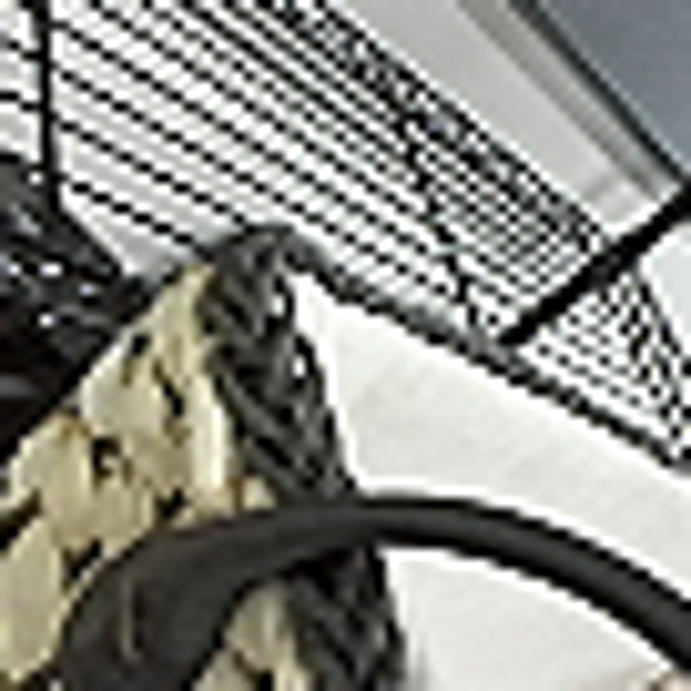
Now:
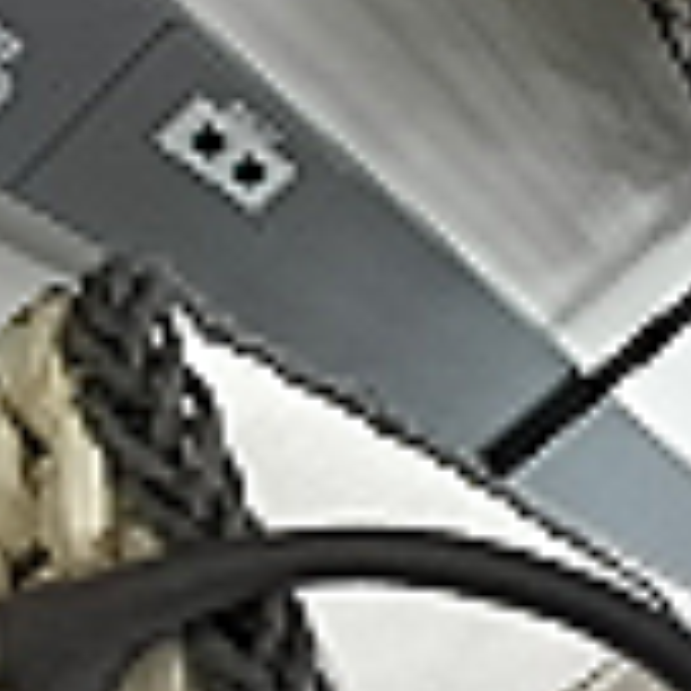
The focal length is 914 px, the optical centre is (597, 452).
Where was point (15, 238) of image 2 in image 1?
out of view
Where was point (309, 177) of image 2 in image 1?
out of view
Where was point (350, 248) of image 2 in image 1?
out of view
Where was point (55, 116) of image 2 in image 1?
out of view
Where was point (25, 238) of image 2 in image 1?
out of view
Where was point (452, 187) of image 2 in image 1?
out of view
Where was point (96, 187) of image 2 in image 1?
out of view
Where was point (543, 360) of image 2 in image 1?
out of view
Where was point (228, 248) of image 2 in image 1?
out of view
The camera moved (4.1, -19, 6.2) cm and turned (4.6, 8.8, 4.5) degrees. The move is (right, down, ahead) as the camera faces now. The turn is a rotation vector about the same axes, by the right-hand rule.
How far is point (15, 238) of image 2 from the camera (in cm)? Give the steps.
Same point in image 1: out of view, so can't triangulate
Depth by eye ≈ 50.3 cm
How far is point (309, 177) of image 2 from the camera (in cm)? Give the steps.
Same point in image 1: out of view, so can't triangulate
Depth by eye ≈ 51.4 cm
